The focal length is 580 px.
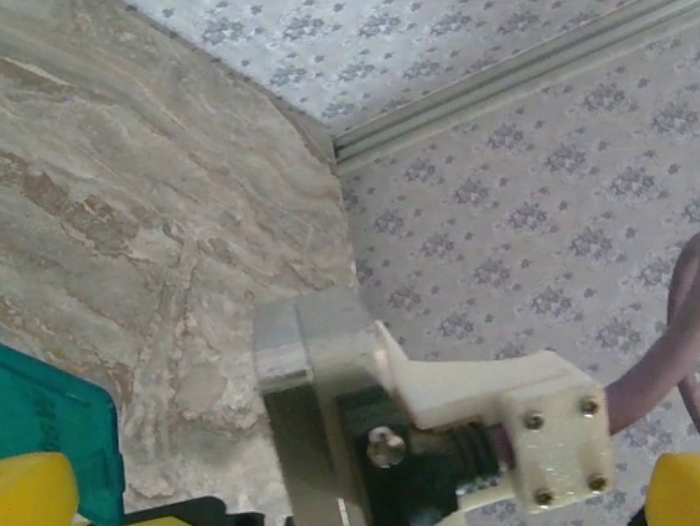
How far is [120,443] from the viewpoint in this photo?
0.404 meters

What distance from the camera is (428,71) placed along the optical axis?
0.754 m

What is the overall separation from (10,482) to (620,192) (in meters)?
0.733

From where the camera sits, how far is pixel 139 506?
401 mm

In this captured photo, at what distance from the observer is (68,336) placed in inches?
15.49

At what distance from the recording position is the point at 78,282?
0.413m

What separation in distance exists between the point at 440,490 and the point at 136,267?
0.422 meters

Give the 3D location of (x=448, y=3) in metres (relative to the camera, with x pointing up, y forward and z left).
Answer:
(0.286, 0.635, -0.109)

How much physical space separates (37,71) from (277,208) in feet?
0.947

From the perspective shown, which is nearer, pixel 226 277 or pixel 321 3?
pixel 226 277

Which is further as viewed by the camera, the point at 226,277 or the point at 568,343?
the point at 568,343

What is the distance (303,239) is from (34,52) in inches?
13.49

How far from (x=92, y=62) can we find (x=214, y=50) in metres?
0.178

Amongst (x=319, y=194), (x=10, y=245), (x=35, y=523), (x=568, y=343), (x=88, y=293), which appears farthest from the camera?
(x=319, y=194)

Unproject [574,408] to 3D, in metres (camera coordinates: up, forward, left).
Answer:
(-0.022, 0.087, -0.034)

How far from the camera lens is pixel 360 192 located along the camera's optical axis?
88.8cm

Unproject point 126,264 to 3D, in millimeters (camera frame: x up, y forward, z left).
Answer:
(-1, 455, 177)

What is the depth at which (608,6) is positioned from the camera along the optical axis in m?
0.689

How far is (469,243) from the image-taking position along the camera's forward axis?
787 mm

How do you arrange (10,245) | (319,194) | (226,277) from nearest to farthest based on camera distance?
(10,245), (226,277), (319,194)

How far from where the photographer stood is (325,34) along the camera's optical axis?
2.127ft

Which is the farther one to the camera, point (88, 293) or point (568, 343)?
point (568, 343)

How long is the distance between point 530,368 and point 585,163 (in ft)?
2.286
